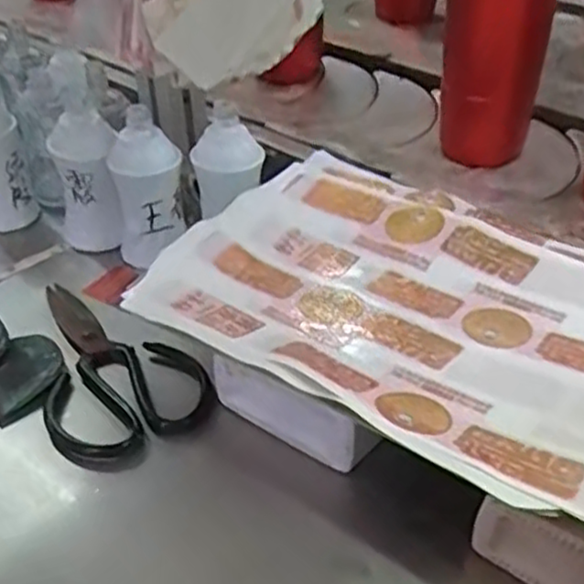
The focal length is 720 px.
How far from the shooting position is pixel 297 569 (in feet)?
1.197

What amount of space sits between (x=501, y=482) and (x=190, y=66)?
1.161 feet

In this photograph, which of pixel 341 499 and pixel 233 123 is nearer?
pixel 341 499

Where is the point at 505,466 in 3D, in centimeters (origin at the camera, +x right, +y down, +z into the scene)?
(10.3, 8.4, 33.7)

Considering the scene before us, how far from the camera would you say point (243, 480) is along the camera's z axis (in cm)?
41.9

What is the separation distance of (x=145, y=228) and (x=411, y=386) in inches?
10.89

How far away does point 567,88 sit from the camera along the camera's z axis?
79.8 cm

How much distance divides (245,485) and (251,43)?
315mm

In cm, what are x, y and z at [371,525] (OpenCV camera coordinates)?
(4.4, 13.0, 38.4)

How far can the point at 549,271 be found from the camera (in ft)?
1.566

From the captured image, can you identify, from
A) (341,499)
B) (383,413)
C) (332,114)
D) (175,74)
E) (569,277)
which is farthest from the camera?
(332,114)

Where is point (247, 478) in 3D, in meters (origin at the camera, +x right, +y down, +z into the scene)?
(-0.027, 0.113, 0.420)

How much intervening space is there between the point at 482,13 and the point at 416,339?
1.011 feet

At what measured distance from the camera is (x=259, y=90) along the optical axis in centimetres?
82.7

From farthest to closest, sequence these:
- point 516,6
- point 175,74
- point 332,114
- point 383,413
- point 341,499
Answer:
point 332,114 → point 516,6 → point 175,74 → point 341,499 → point 383,413

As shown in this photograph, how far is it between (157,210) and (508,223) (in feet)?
0.857

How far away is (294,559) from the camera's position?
1.211 ft

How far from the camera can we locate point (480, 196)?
0.631 meters

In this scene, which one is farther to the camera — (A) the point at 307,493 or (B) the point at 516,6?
(B) the point at 516,6

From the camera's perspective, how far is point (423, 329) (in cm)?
44.4

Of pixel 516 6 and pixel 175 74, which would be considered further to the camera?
pixel 516 6

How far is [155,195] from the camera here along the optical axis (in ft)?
1.853

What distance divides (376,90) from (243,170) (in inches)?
11.73
